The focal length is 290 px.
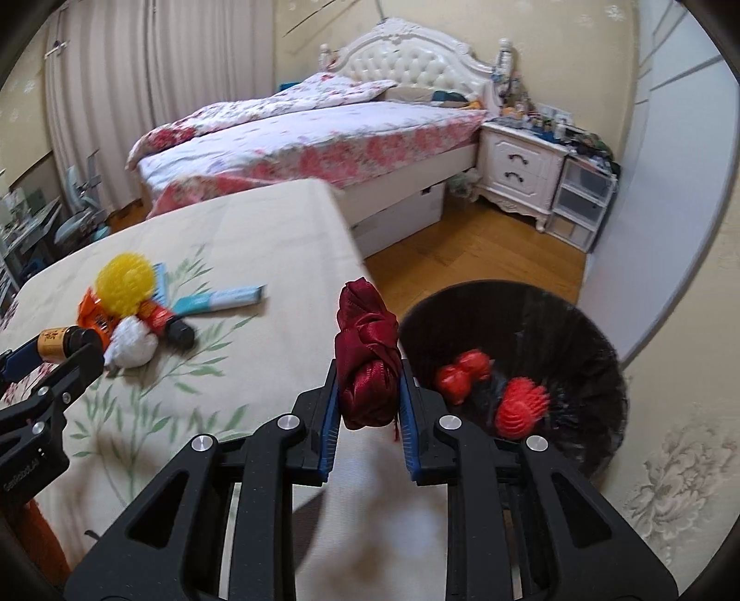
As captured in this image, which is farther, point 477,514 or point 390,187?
point 390,187

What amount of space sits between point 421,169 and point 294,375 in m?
1.222

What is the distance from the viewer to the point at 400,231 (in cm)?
133.9

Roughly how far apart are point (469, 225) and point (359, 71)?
178.8 centimetres

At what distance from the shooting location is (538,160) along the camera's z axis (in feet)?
4.156

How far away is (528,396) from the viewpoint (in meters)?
0.270

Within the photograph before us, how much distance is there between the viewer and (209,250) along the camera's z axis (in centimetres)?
27.6

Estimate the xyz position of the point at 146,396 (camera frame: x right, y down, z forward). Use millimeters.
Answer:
(-161, 71, 149)

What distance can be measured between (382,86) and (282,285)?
202.4cm

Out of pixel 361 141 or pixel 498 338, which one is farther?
pixel 361 141

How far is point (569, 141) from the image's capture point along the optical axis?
1.162 meters

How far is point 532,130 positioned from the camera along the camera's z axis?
1.319m

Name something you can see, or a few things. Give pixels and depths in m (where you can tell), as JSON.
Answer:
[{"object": "bed", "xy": [301, 138], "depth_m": 0.719}, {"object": "white nightstand", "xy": [523, 157], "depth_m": 1.318}, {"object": "bottle", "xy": [56, 342]}, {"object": "black trash bin", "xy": [578, 333], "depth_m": 0.283}]

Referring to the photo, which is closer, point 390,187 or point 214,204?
point 214,204

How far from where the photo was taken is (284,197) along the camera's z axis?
36.0 centimetres

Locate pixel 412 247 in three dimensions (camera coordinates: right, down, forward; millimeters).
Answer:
(197, -244, 1348)

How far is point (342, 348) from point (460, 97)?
2.036 meters

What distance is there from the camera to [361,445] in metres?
0.138
